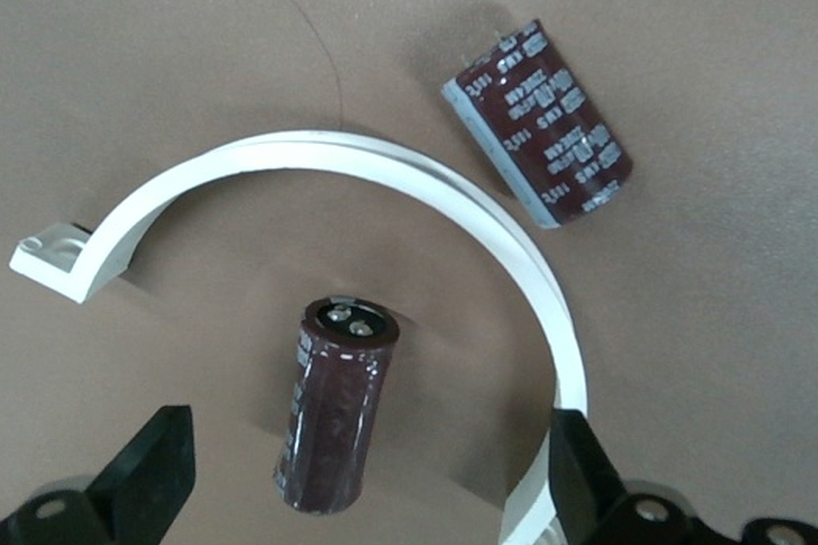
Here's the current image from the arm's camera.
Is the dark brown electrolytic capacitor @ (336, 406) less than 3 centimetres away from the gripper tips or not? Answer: Yes
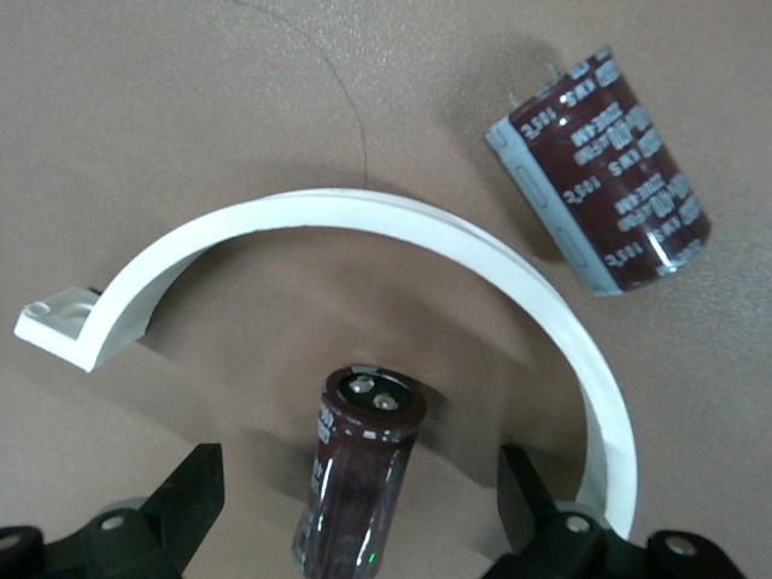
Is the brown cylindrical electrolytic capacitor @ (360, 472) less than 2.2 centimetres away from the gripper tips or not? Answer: No
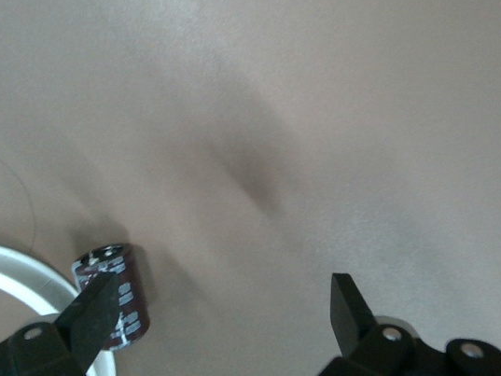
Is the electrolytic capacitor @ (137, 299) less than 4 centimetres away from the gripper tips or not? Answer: No
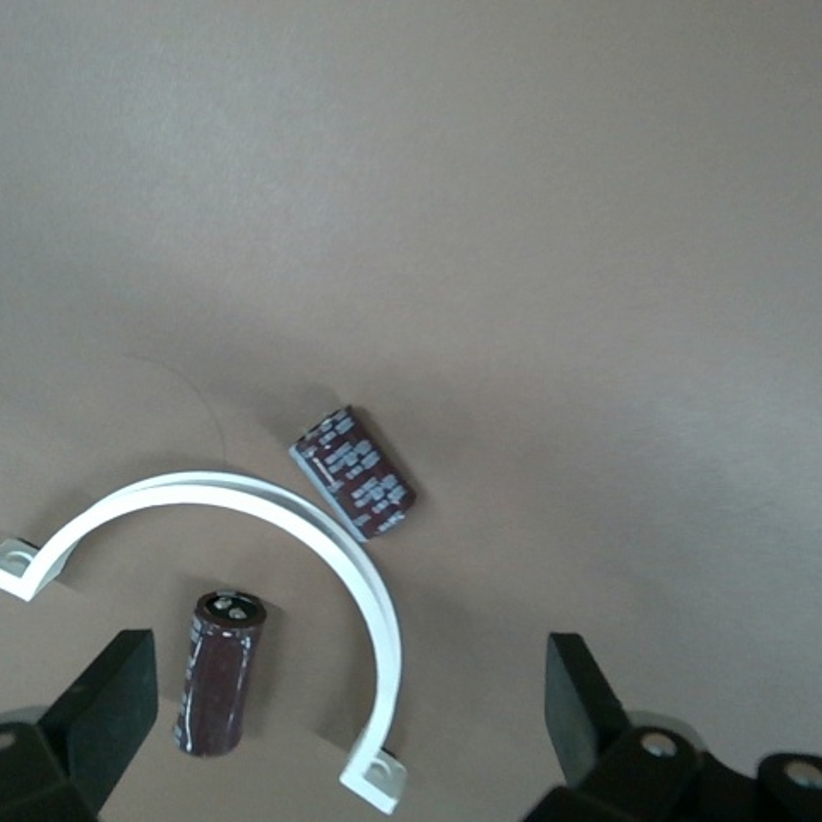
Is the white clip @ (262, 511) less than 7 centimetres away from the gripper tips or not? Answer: No
